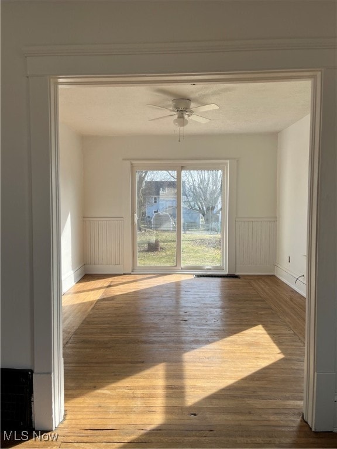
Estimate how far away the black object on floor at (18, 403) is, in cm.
166.8
